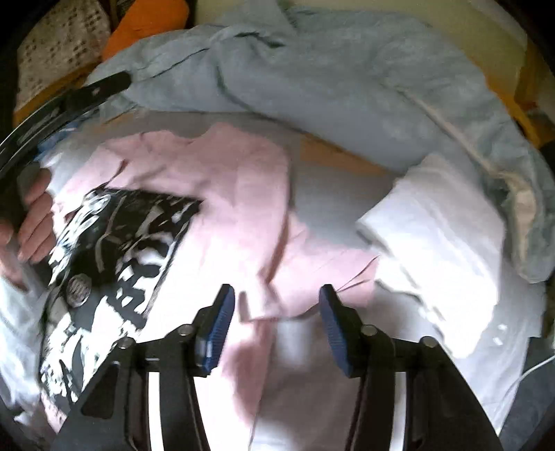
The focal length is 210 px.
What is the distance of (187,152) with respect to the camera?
0.928 ft

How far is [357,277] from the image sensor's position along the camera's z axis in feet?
0.593

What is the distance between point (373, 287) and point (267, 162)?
19.2 centimetres

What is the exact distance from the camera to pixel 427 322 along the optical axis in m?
0.151

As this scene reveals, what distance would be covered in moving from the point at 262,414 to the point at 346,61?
1.731 feet

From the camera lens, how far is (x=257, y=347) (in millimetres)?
148

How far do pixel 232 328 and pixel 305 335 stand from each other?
5.8cm

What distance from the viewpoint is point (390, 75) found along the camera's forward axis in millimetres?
298

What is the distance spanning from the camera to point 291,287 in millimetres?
179

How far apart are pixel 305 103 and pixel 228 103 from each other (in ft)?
0.545

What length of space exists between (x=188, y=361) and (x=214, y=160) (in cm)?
25.7

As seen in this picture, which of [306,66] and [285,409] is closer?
[285,409]

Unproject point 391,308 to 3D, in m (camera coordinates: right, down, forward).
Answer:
(0.102, 0.066, 0.162)

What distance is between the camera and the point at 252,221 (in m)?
0.200

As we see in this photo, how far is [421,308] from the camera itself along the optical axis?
15.8cm

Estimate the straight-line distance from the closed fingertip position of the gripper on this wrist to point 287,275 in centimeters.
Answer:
5.6

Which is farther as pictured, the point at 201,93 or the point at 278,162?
the point at 201,93

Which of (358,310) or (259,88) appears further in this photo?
(259,88)

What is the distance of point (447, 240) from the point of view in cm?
15.3

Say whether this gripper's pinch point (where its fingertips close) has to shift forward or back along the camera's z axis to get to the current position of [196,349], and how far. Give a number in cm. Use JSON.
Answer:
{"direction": "back", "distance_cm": 6.1}

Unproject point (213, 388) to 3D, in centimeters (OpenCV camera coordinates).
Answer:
(-4.9, 11.9, 12.7)

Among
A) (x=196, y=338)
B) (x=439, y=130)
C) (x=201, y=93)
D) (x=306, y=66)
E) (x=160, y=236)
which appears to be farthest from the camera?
(x=201, y=93)

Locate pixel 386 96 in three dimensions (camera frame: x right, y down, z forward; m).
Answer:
(0.175, -0.219, 0.254)

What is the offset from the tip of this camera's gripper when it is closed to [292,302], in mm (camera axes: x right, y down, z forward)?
(12, 20, 41)

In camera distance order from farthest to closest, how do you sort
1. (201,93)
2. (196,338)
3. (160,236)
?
(201,93) > (160,236) > (196,338)

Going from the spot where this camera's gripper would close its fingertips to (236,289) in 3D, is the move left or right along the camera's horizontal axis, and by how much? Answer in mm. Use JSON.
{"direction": "left", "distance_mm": 34}

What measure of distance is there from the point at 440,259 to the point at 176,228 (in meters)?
0.260
